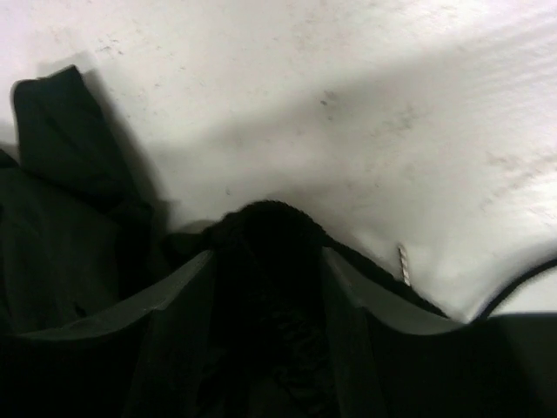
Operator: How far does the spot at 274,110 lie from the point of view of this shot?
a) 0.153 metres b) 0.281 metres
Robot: a
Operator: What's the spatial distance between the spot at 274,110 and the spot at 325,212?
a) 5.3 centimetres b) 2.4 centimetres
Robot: a
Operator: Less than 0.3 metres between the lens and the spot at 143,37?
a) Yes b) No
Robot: a
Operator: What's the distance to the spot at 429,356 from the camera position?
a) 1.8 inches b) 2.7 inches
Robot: a
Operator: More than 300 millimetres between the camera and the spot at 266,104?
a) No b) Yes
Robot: a
